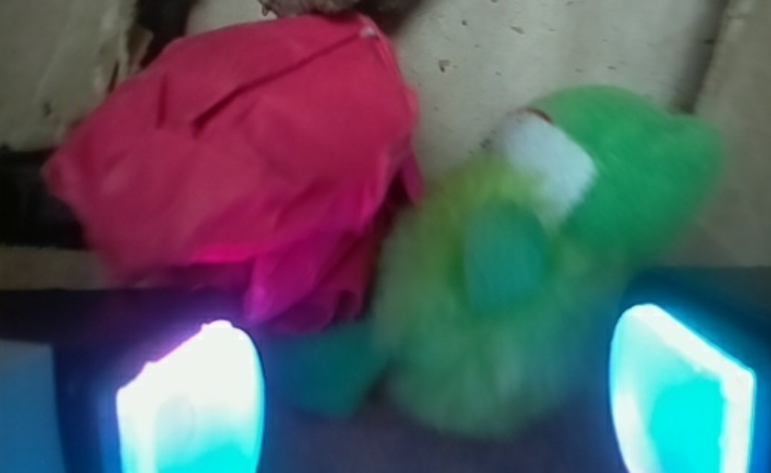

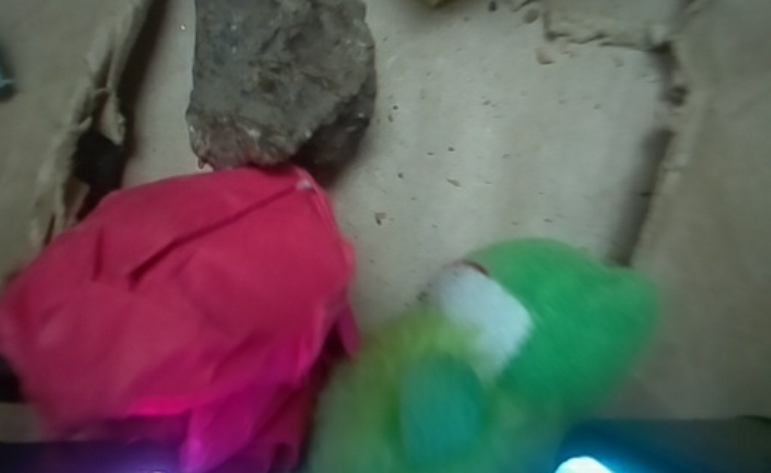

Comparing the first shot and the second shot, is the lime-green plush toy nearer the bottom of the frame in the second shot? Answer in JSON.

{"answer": "yes"}

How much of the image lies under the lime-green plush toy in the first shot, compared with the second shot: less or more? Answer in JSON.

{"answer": "more"}

